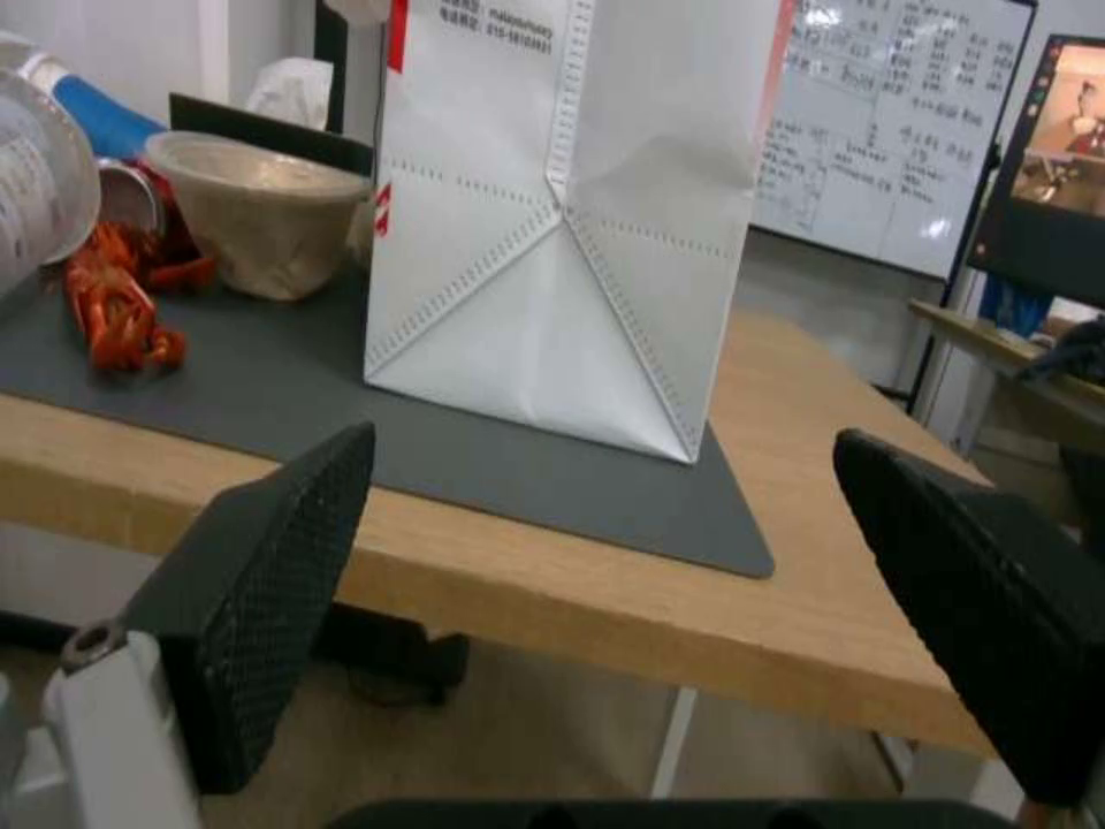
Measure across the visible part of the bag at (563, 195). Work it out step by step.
Physical span ≈ 18.9 cm
Edges: (382, 158), (744, 233)
Span in the image = √((744 − 382)² + (233 − 158)²) = 370 px
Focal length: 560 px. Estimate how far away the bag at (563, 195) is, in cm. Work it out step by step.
Distance = focal length × physical span ÷ span in the image = 560 × 18.9 ÷ 370 = 28.6 cm
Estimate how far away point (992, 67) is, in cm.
240.4
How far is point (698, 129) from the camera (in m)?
0.279
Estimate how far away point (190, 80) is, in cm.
74.8
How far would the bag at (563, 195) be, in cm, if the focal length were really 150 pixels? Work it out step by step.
Distance = focal length × physical span ÷ span in the image = 150 × 18.9 ÷ 370 = 7.7 cm
